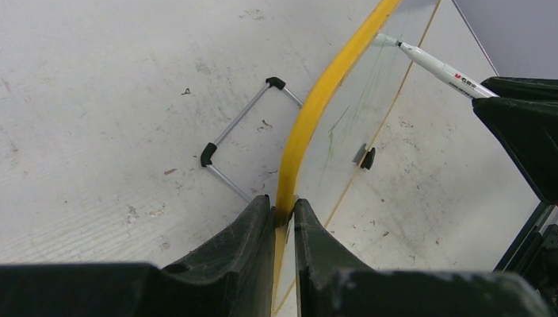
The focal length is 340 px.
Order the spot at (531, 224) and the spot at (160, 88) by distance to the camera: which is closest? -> spot at (160, 88)
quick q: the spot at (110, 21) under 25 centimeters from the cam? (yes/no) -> No.
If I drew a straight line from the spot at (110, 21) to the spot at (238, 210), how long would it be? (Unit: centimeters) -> 23.9
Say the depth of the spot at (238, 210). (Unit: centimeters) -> 36.1
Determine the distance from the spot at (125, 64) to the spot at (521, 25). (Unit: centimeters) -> 79.7
